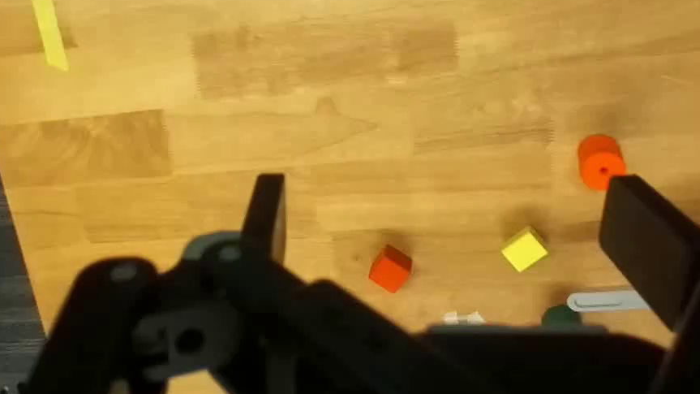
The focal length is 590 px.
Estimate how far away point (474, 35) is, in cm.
56.3
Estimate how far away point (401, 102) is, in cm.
59.2
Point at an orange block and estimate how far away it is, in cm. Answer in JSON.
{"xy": [391, 269], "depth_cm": 60.4}
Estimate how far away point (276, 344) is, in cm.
9.4
